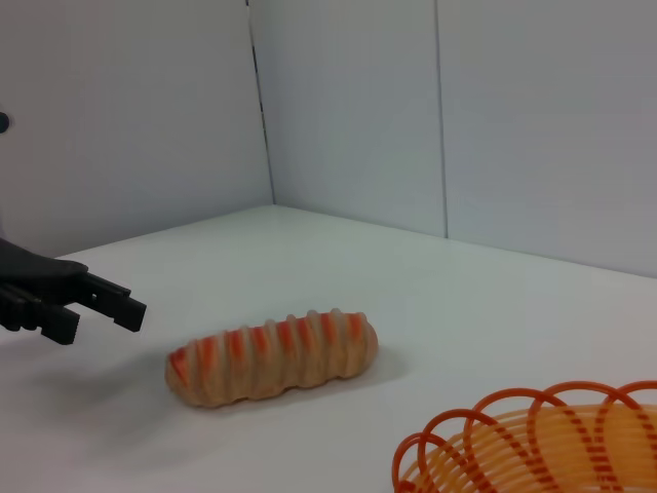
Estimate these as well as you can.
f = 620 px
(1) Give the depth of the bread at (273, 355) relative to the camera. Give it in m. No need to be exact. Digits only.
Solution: 0.42
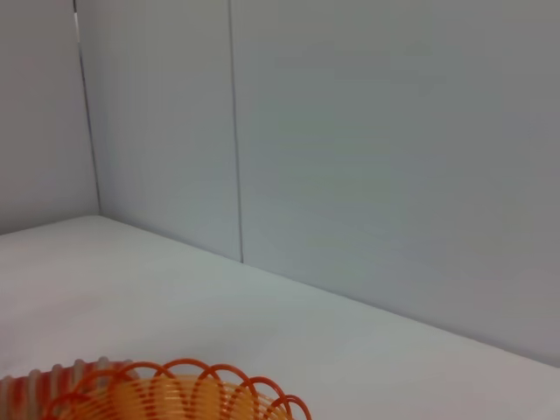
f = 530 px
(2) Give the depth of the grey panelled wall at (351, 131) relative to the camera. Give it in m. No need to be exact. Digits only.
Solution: 0.53
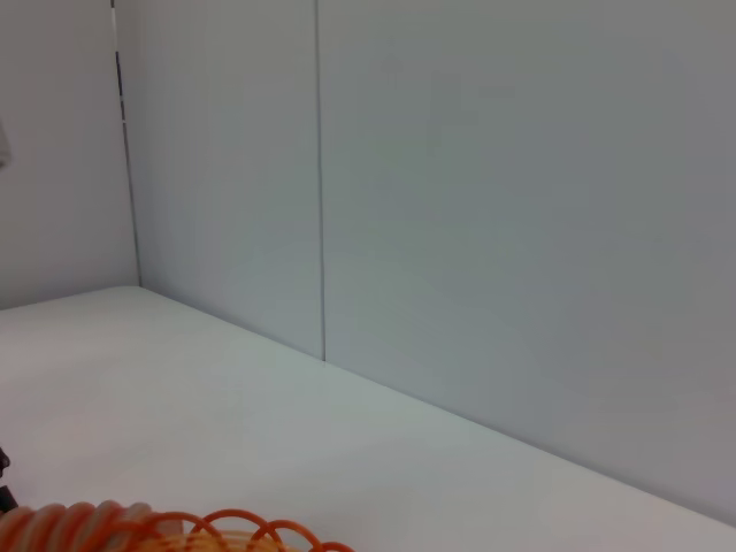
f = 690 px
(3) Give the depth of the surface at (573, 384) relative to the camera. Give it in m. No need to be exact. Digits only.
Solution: 0.49
